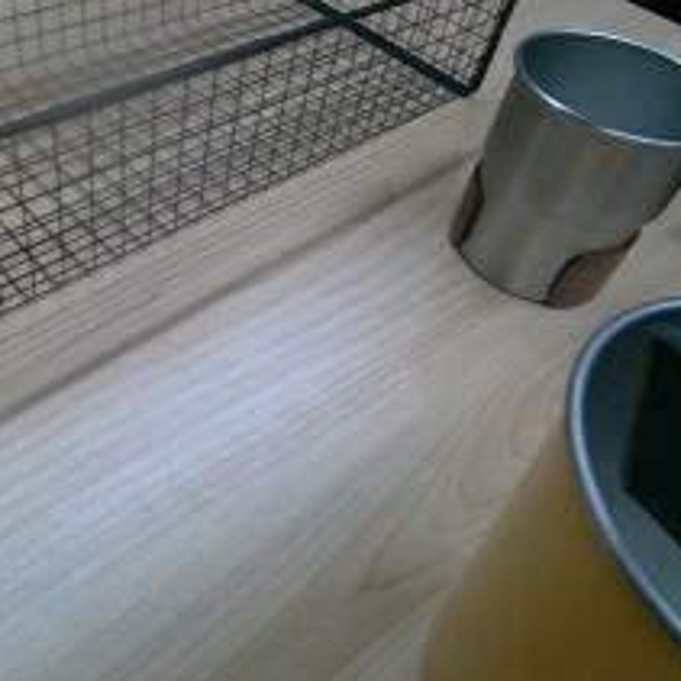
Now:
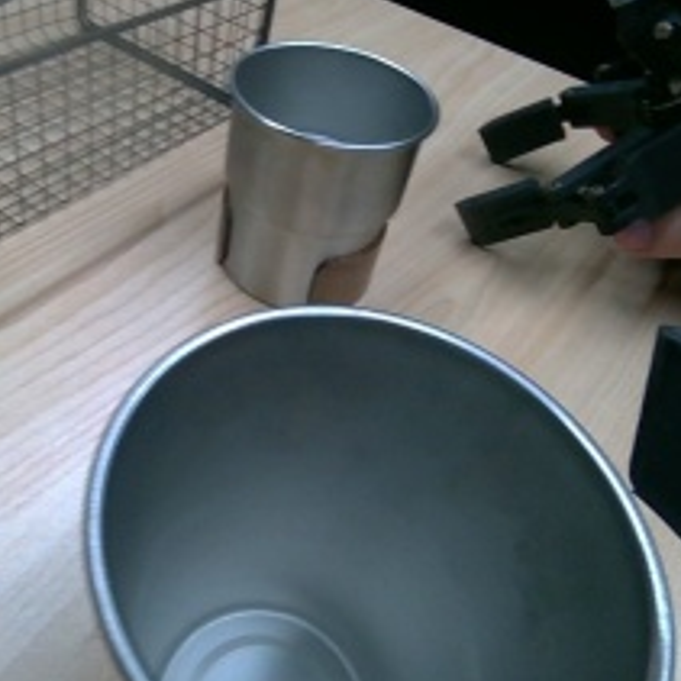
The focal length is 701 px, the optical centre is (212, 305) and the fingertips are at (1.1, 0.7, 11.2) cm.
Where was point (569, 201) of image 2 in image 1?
out of view
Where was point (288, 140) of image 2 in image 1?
[574, 125]
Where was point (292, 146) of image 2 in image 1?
[575, 132]
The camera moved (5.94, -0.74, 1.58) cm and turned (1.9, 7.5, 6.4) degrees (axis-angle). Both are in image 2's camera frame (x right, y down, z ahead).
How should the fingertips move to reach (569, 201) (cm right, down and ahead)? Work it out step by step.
Same point in image 1: out of view, so can't triangulate
Estimated depth ≈ 29.3 cm
Right of the camera = (x - centre x) * depth / focal length = (569 - 212) * 29.3 / 701 = 14.9 cm
Down from the camera = (y - centre y) * depth / focal length = (201 - 305) * 29.3 / 701 = -4.3 cm
From the fingertips = (right, down, depth) - fingertips = (14.9, -4.3, 29.3) - (1.1, 0.7, 11.2) = (13.8, -5.0, 18.1) cm
Between the fingers? no
